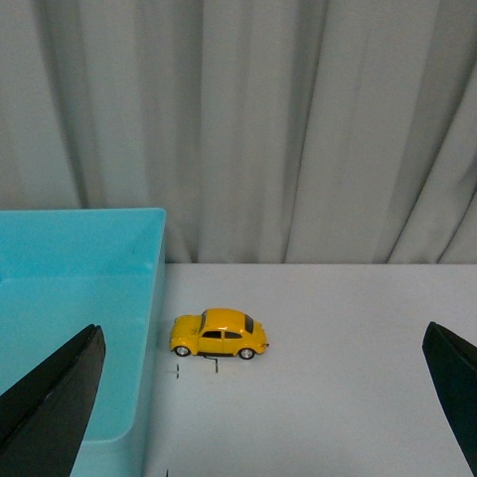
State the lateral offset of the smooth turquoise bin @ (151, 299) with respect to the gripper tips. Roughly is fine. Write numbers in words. left by seven centimetres
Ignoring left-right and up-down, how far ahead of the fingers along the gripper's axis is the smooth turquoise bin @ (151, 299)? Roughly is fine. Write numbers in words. twenty centimetres
